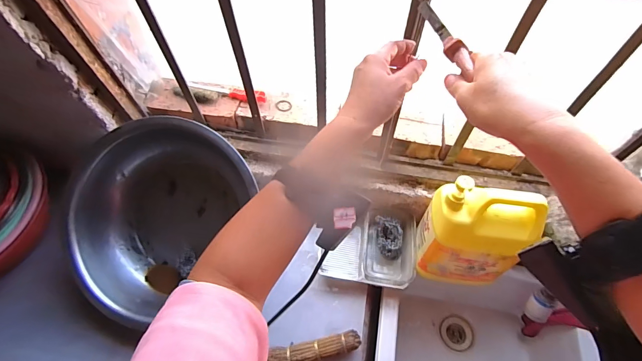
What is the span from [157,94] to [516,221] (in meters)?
0.810

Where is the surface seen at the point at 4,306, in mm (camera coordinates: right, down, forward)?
(-703, 279, 780)

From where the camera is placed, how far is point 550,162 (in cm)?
26.7

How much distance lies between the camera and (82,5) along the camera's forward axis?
61.5 cm

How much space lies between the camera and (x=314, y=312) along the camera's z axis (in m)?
0.764

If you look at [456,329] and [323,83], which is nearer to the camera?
[323,83]

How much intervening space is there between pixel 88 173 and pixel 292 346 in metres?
0.556

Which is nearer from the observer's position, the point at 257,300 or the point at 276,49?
the point at 257,300

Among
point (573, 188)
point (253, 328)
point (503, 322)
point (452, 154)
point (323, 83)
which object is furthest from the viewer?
point (503, 322)

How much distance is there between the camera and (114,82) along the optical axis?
69.7 centimetres

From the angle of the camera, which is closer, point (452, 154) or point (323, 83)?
point (323, 83)

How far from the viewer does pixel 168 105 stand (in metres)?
0.825

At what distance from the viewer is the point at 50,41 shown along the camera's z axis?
585mm

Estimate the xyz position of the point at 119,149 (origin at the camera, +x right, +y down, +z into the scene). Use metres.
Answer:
(-0.436, -0.067, 0.761)

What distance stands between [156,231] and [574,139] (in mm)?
816

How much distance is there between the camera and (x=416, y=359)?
2.917 ft

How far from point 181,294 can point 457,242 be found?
50.8cm

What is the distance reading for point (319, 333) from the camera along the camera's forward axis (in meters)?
0.750

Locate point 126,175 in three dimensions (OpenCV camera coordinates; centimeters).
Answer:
(-43.8, -1.1, 79.2)

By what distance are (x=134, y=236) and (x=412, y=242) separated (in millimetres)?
639

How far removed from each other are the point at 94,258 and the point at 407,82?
749mm

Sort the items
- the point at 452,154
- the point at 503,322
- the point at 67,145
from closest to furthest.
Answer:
the point at 452,154
the point at 67,145
the point at 503,322

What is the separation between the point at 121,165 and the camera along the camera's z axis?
779mm
